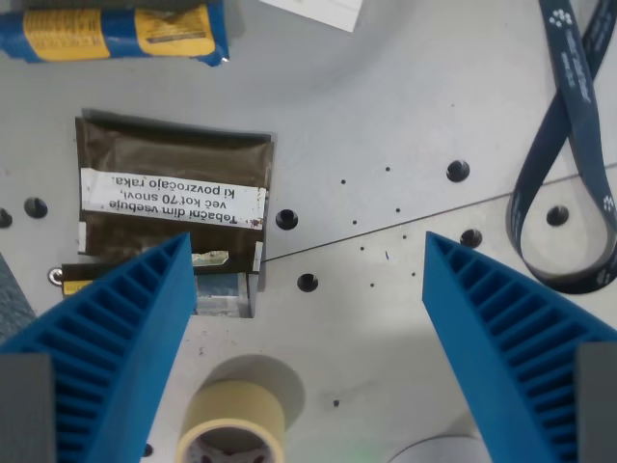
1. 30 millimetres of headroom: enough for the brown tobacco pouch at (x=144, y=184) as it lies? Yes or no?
Yes
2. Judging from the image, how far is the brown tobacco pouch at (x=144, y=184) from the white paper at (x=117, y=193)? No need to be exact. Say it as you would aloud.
Twenty-three millimetres
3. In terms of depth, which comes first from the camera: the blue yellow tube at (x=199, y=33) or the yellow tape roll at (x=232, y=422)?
The blue yellow tube
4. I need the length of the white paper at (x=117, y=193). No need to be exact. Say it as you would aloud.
One hundred forty-one millimetres
